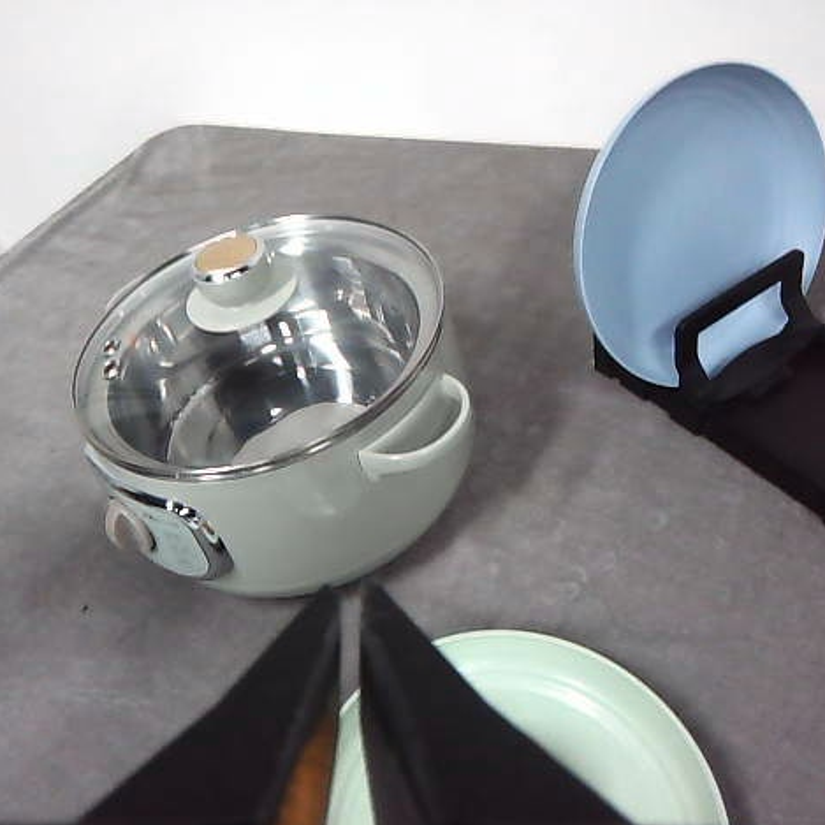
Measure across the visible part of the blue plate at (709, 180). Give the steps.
True size ~ 19.3 cm
Edges: (583, 300), (815, 126)
Size in the image = sqrt((815 - 583)**2 + (300 - 126)**2) = 290 px
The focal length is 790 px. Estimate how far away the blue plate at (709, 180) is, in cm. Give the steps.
Distance = focal length * true size / size in the image = 790 * 19.3 / 290 = 52.6 cm
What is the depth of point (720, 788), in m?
0.384
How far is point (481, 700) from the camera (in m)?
0.085
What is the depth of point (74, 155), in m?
1.278
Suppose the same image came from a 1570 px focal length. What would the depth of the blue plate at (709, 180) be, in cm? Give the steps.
Distance = focal length * true size / size in the image = 1570 * 19.3 / 290 = 104.5 cm
